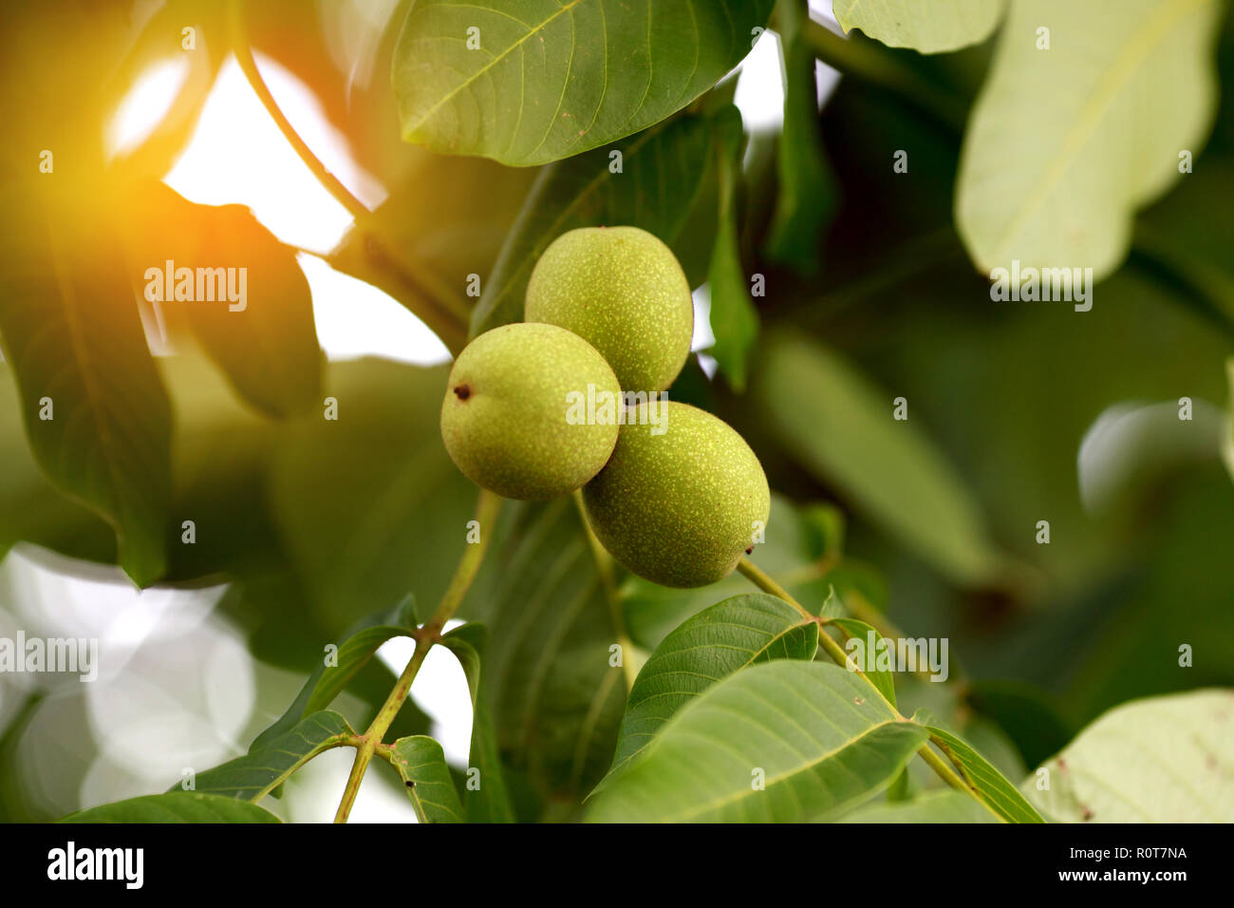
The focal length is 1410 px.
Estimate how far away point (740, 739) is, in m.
0.28
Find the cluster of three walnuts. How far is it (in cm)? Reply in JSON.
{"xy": [607, 450], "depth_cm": 32.5}
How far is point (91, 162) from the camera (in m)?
0.40
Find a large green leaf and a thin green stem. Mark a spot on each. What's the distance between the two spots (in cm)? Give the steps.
Large green leaf: at (770, 739), depth ≈ 28.4 cm
Thin green stem: at (420, 652), depth ≈ 35.3 cm
Difference across the image ≈ 8.0 cm
Depth difference = 35.3 - 28.4 = 6.9 cm
Distance = sqrt(difference across the image^2 + depth difference^2) = sqrt(8.0^2 + 6.9^2) = 10.6 cm
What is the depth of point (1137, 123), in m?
0.49
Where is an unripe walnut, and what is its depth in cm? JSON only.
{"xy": [679, 498], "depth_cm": 32.6}
